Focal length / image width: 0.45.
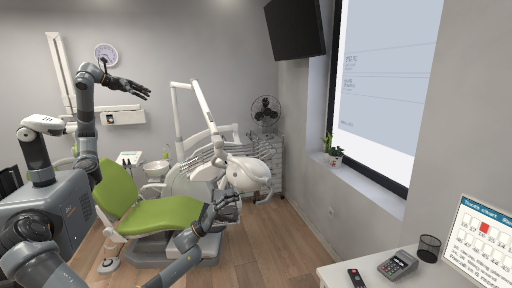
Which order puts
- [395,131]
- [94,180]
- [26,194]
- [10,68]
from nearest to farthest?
[26,194] → [94,180] → [395,131] → [10,68]

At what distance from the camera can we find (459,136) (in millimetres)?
1017

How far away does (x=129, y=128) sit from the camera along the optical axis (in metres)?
2.747

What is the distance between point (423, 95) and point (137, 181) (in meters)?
2.998

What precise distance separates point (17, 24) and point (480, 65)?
11.447 ft

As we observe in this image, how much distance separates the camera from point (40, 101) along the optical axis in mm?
2454

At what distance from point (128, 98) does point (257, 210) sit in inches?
77.34

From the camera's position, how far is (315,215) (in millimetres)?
2396

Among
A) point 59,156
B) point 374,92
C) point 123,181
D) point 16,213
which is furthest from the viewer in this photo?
point 59,156

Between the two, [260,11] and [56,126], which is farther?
[260,11]

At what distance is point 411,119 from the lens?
1506 mm

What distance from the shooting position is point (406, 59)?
150.0cm

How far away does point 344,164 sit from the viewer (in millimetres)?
2185

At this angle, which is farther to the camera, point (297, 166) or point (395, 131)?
point (297, 166)

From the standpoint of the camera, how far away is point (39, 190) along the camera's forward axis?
775mm

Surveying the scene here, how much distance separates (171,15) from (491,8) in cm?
258.9

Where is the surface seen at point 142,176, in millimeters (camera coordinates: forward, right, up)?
(2939, -1406, -403)

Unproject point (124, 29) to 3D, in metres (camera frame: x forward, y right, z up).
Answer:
(2.469, -1.369, 1.192)

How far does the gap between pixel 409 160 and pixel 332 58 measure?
1161 millimetres

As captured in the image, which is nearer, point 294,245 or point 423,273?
point 423,273

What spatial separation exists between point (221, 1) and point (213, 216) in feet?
8.380

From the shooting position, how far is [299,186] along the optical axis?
2.715m

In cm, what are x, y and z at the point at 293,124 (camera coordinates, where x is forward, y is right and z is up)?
(271.2, 42.9, 22.3)
